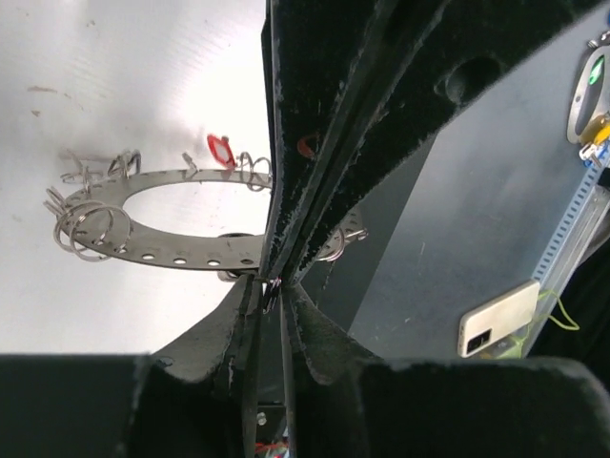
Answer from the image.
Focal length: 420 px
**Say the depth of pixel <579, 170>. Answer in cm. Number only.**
63.6

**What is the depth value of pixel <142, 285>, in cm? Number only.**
35.2

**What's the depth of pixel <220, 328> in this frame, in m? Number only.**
0.091

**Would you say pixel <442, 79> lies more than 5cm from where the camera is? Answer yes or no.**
yes

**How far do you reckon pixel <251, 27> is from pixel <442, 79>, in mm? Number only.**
291

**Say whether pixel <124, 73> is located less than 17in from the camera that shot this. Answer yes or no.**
yes

